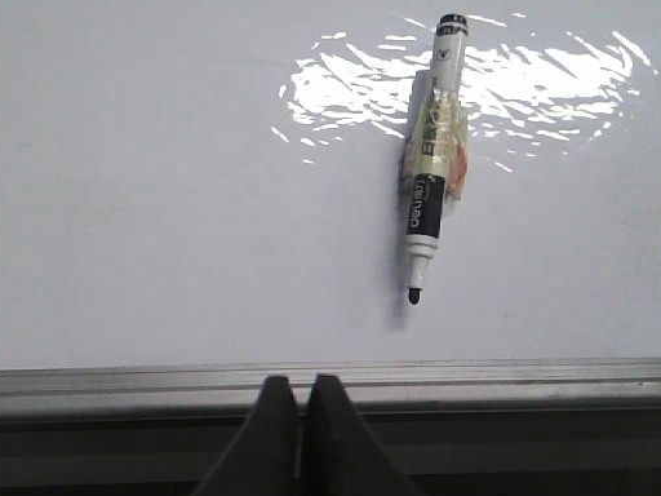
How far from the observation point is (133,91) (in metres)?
0.302

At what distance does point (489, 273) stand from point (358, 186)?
2.90 inches

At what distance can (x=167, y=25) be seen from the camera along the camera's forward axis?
312 mm

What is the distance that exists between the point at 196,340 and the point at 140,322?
26 mm

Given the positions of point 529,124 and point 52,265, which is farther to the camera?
point 529,124

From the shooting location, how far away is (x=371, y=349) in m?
0.286

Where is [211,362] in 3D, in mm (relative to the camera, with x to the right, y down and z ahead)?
(-52, 50, 276)

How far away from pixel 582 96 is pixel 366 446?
29.1 centimetres

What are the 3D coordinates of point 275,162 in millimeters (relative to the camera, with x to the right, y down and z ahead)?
(-26, -41, 302)

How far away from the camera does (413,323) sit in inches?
11.47

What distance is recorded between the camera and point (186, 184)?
294mm

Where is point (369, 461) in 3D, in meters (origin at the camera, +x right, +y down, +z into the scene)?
(0.005, 0.028, 0.084)

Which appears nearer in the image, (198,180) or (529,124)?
(198,180)

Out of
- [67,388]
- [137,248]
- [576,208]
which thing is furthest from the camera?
[576,208]

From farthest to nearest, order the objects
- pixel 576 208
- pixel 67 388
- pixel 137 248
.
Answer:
pixel 576 208, pixel 137 248, pixel 67 388

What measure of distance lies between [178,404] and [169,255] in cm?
6.6

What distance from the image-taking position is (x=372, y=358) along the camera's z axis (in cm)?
28.5

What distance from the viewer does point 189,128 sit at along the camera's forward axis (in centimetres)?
30.1

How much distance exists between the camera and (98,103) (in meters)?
0.298

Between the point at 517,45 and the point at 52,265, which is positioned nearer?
the point at 52,265

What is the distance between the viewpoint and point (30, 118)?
0.293 meters

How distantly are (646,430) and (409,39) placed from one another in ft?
0.724
